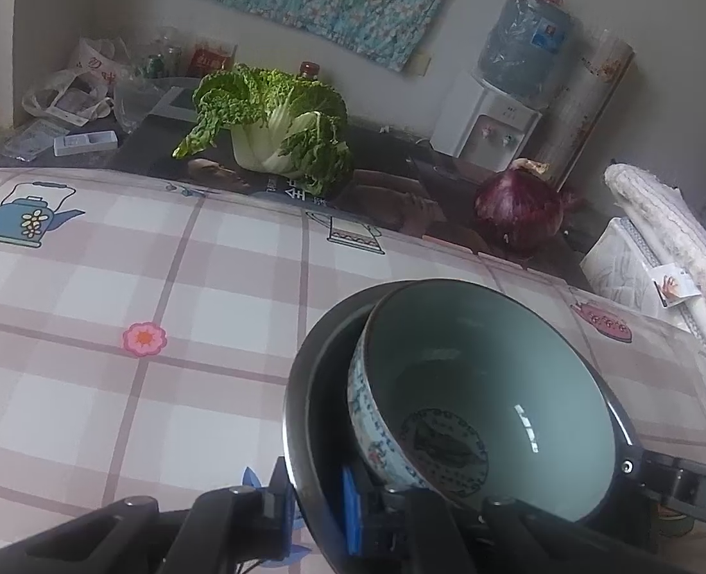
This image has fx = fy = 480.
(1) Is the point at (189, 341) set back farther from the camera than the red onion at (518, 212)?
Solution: no
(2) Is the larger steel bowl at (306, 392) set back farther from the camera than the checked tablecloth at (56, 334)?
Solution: no
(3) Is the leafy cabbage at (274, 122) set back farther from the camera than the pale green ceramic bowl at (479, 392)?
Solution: yes
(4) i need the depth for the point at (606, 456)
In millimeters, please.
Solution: 169mm
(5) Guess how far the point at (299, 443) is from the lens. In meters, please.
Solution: 0.143m
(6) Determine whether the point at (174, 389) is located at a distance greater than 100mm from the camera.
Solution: yes
